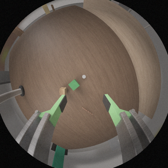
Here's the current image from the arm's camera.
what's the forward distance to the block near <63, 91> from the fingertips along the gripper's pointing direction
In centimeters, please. 13.8 centimeters.
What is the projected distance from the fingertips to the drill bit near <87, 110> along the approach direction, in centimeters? 15.1 centimeters.
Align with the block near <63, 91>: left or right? Left.
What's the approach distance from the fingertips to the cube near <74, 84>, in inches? 5.8 inches.
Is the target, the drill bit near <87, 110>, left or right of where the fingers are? Right.
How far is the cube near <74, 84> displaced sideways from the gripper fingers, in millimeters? 44 millimeters to the left.
